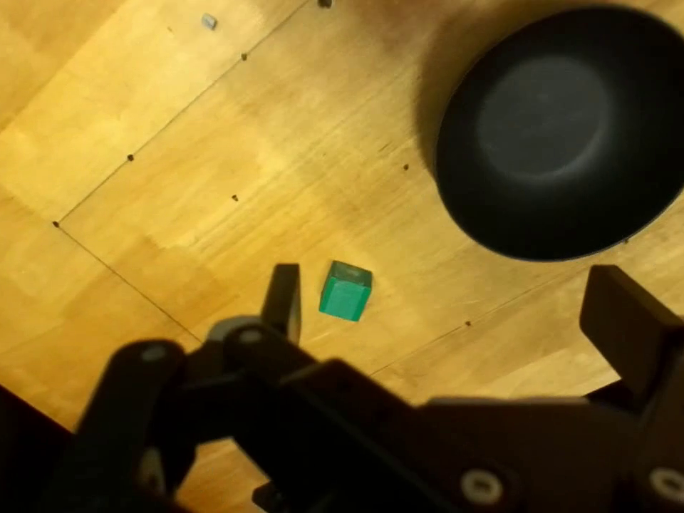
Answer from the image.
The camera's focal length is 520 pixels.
<question>Find the wooden table. Give the pixel, then the depth in millimetres. If something is missing from the image, reply "missing".</question>
<answer>[71, 92], 400 millimetres</answer>
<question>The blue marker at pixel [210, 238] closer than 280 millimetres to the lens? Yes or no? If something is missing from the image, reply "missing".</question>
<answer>missing</answer>
<question>Where in the image do you see a green block, and how far from the camera (in millimetres)? If something is missing from the image, reply "missing".</question>
<answer>[345, 293], 452 millimetres</answer>
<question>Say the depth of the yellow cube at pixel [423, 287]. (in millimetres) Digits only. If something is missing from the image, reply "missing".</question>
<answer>missing</answer>
<question>From the camera, how far is the surface at [304, 186]? (in millimetres) Digits only.</question>
<answer>430</answer>
<question>Give a pixel on a bowl, and its distance along the optical axis in millimetres. If something is missing from the image, reply "missing".</question>
<answer>[566, 138], 393 millimetres</answer>
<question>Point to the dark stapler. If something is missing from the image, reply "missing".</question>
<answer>missing</answer>
